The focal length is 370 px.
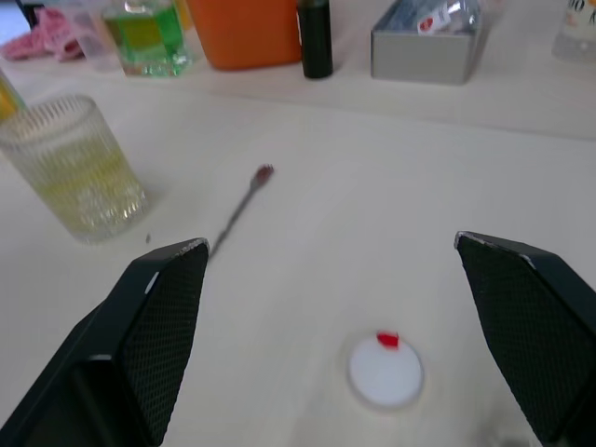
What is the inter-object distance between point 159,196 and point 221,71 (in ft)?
0.905

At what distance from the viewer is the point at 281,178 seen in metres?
0.322

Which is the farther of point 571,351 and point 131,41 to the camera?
point 131,41

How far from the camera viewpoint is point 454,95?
38.7 centimetres

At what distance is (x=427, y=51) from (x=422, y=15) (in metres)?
0.108

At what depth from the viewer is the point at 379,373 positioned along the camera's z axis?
7.18 inches

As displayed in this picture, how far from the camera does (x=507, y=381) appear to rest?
8.1cm

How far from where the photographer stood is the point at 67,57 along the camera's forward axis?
2.030ft

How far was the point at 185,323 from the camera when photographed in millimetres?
83

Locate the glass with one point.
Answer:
(74, 171)

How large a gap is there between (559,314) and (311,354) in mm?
155

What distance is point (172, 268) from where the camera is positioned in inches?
3.03

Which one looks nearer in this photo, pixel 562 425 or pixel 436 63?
pixel 562 425

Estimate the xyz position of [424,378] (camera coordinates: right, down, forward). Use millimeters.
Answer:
(64, 79, 181)

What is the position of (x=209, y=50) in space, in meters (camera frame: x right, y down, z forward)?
(-0.115, -0.224, 0.484)

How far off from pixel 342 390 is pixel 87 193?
21.5 centimetres

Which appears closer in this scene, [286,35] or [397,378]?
[397,378]

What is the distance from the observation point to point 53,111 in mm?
279

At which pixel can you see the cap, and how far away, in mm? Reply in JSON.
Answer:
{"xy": [386, 372], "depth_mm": 182}
